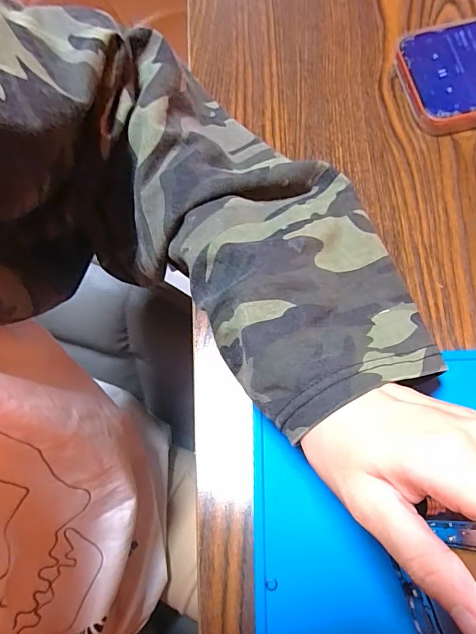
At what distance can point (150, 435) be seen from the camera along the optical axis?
1.516ft

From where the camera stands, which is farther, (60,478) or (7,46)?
(60,478)

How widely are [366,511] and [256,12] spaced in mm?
382

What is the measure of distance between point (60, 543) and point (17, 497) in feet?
0.245

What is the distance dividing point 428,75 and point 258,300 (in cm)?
24.3

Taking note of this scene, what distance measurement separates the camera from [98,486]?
0.301 metres

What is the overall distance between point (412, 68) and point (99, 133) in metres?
0.227

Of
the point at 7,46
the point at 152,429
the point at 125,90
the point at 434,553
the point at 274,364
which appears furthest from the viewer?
the point at 152,429

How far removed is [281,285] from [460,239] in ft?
0.515

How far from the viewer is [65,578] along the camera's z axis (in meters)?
0.324

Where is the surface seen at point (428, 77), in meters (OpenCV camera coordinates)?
(0.141, -0.163, 0.322)

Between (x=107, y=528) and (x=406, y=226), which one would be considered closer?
(x=406, y=226)

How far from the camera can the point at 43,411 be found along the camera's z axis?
0.793 feet

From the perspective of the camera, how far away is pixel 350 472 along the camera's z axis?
140 millimetres

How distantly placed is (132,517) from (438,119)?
0.381 m

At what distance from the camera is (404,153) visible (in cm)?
31.0

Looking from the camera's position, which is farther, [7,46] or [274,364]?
[7,46]

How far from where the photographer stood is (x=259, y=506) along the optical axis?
8.83 inches

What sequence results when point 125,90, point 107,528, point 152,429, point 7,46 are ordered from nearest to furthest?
point 7,46 → point 125,90 → point 107,528 → point 152,429

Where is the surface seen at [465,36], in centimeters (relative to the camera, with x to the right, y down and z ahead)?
(17.1, -19.6, 33.0)

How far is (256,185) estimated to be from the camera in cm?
24.1

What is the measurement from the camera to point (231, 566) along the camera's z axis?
207mm

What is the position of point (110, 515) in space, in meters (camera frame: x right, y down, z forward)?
(-0.102, 0.166, 0.327)
